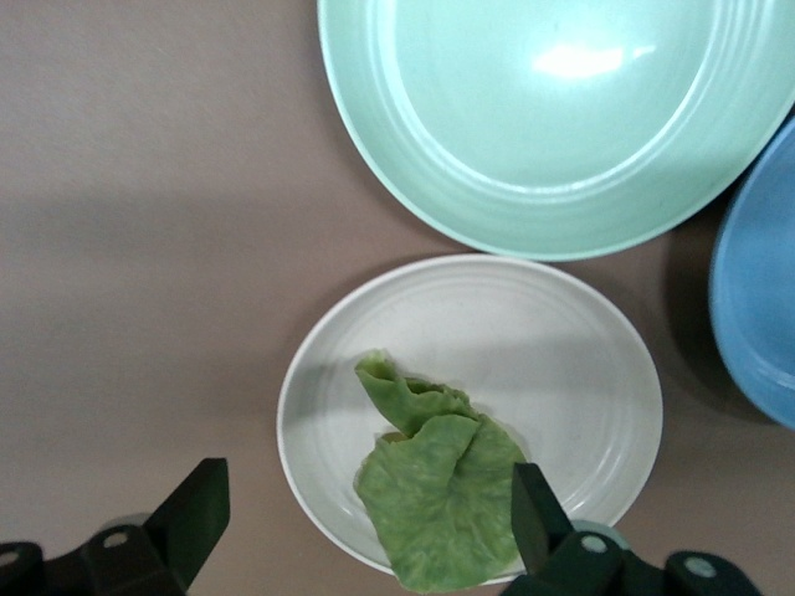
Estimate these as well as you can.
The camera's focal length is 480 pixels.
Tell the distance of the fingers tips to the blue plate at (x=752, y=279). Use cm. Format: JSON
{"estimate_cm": 21.3}
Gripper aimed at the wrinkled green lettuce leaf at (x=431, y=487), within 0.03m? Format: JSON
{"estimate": false}
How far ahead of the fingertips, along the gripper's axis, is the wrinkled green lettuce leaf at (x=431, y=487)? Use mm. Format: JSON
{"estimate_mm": 92}
